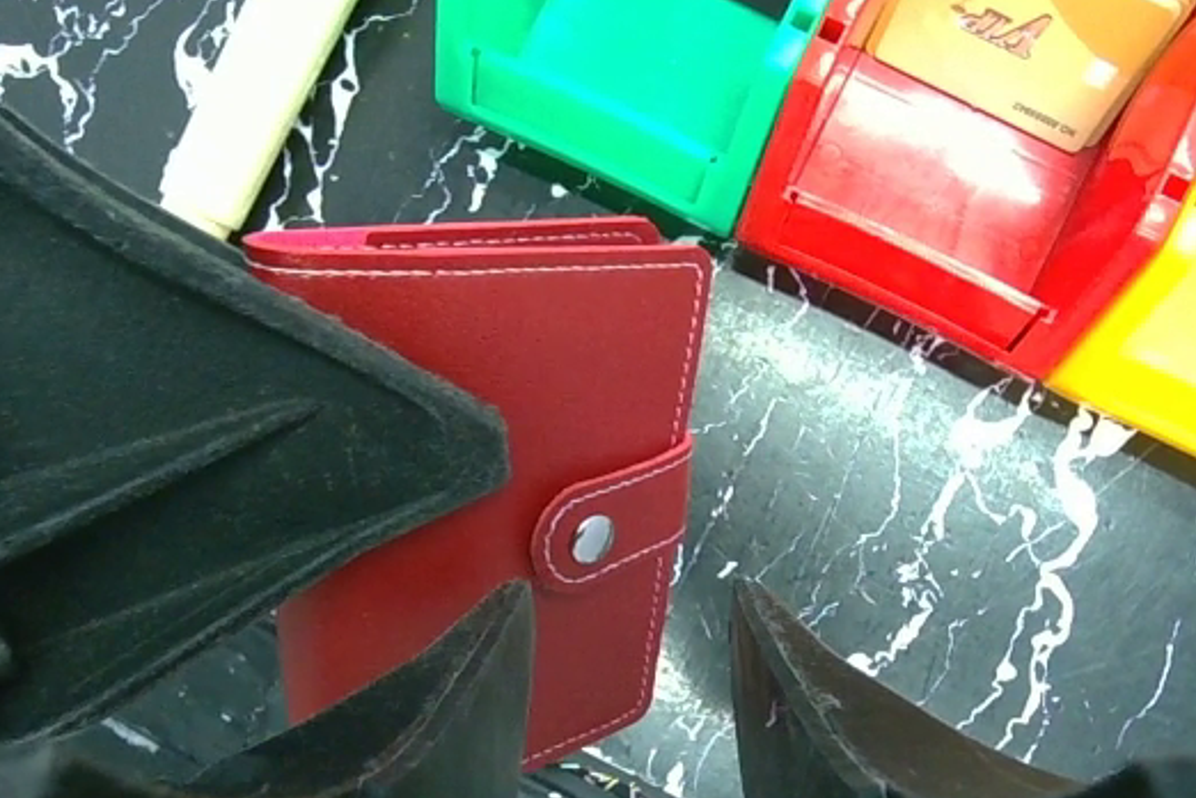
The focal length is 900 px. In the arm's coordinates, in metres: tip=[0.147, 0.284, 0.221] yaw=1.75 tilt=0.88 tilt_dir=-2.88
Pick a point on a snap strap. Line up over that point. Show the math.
Snap strap: at (594, 535)
Going straight down, the gripper lands at: (646, 587)
Error right in the picture ≈ -0.008 m
Error up in the picture ≈ 0.012 m
Picture right, in the arm's axes = (cos(yaw), sin(yaw)) = (cos(1.75), sin(1.75)) = (-0.178, 0.984)
Picture up, in the arm's axes = (-sin(yaw), cos(yaw)) = (-0.984, -0.178)
Move = error right × picture right + error up × picture up = -0.008 × (-0.178, 0.984) + 0.012 × (-0.984, -0.178) = (-0.010, -0.010) m
Goal = tip + move = (0.147, 0.284) + (-0.010, -0.010) = (0.137, 0.274) m
Distance to move = √((-0.010)² + (-0.010)²) = 0.014 m
Lined up already (within 0.02 m)? 0.014 < 0.02, so yes
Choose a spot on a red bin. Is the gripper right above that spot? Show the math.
Red bin: at (1027, 24)
Going straight down, the gripper lands at: (646, 587)
Error right in the picture ≈ 0.123 m
Error up in the picture ≈ 0.185 m
Picture right, in the arm's axes = (cos(yaw), sin(yaw)) = (cos(1.75), sin(1.75)) = (-0.178, 0.984)
Picture up, in the arm's axes = (-sin(yaw), cos(yaw)) = (-0.984, -0.178)
Move = error right × picture right + error up × picture up = 0.123 × (-0.178, 0.984) + 0.185 × (-0.984, -0.178) = (-0.204, 0.088) m
Goal = tip + move = (0.147, 0.284) + (-0.204, 0.088) = (-0.057, 0.372) m
Distance to move = √((-0.204)² + 0.088²) = 0.222 m
Lined up (within 0.02 m)? 0.222 ≥ 0.02, so no
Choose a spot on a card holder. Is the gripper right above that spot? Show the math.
Card holder: at (502, 388)
Going straight down, the gripper lands at: (646, 587)
Error right in the picture ≈ -0.019 m
Error up in the picture ≈ 0.036 m
Picture right, in the arm's axes = (cos(yaw), sin(yaw)) = (cos(1.75), sin(1.75)) = (-0.178, 0.984)
Picture up, in the arm's axes = (-sin(yaw), cos(yaw)) = (-0.984, -0.178)
Move = error right × picture right + error up × picture up = -0.019 × (-0.178, 0.984) + 0.036 × (-0.984, -0.178) = (-0.032, -0.025) m
Goal = tip + move = (0.147, 0.284) + (-0.032, -0.025) = (0.115, 0.259) m
Distance to move = √((-0.032)² + (-0.025)²) = 0.041 m
Lined up (within 0.02 m)? 0.041 ≥ 0.02, so no
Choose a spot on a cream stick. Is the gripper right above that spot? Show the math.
Cream stick: at (273, 67)
Going straight down, the gripper lands at: (646, 587)
Error right in the picture ≈ -0.152 m
Error up in the picture ≈ 0.180 m
Picture right, in the arm's axes = (cos(yaw), sin(yaw)) = (cos(1.75), sin(1.75)) = (-0.178, 0.984)
Picture up, in the arm's axes = (-sin(yaw), cos(yaw)) = (-0.984, -0.178)
Move = error right × picture right + error up × picture up = -0.152 × (-0.178, 0.984) + 0.180 × (-0.984, -0.178) = (-0.150, -0.182) m
Goal = tip + move = (0.147, 0.284) + (-0.150, -0.182) = (-0.003, 0.102) m
Distance to move = √((-0.150)² + (-0.182)²) = 0.236 m
Lined up (within 0.02 m)? 0.236 ≥ 0.02, so no
